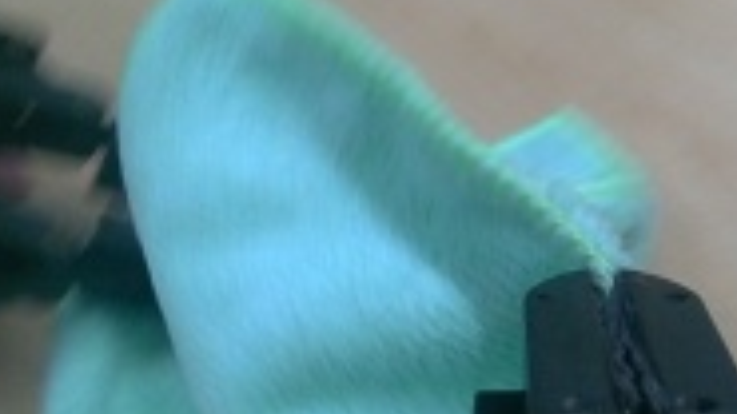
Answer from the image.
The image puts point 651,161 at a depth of 242 millimeters.
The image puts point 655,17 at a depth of 287 millimeters.
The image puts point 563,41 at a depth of 288 millimeters.
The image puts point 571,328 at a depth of 94 millimeters.
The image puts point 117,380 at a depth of 216 millimeters.
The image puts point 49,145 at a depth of 235 millimeters.
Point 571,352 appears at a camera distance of 88 millimeters.
